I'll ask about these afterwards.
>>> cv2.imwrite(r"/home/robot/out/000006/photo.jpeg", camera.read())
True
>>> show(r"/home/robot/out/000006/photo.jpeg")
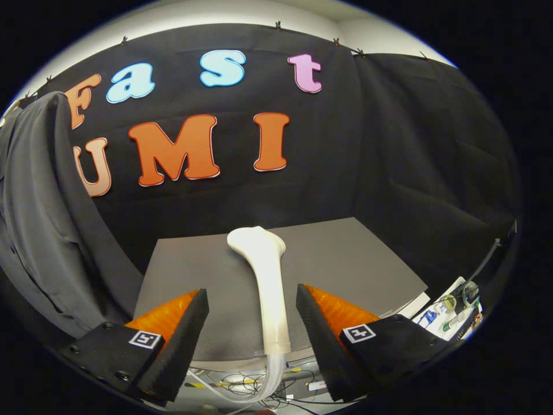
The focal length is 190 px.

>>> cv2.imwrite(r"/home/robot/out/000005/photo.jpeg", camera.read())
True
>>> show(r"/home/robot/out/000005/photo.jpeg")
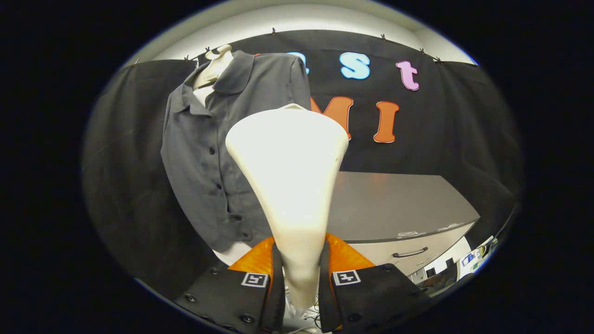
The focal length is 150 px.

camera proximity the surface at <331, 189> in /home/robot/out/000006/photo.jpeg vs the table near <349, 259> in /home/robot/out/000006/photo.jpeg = the table near <349, 259> in /home/robot/out/000006/photo.jpeg
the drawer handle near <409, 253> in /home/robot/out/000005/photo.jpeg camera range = 27.3 centimetres
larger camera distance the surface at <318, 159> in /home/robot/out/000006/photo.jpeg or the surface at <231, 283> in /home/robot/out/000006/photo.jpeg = the surface at <318, 159> in /home/robot/out/000006/photo.jpeg
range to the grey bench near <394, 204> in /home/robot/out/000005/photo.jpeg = 36.6 centimetres
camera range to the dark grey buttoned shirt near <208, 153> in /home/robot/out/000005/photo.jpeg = 29.9 centimetres
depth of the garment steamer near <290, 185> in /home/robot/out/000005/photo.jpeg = 11.2 centimetres
